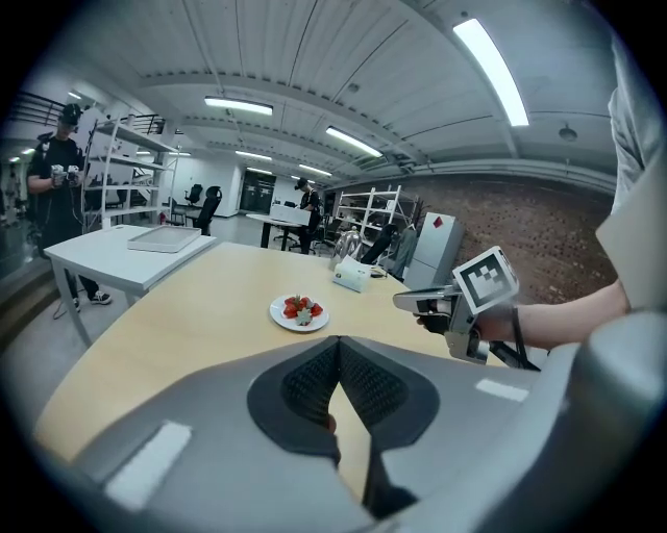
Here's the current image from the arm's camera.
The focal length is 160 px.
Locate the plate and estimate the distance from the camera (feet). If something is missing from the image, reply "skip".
(280,319), 1.1 feet
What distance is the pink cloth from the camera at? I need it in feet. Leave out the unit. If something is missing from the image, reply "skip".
skip
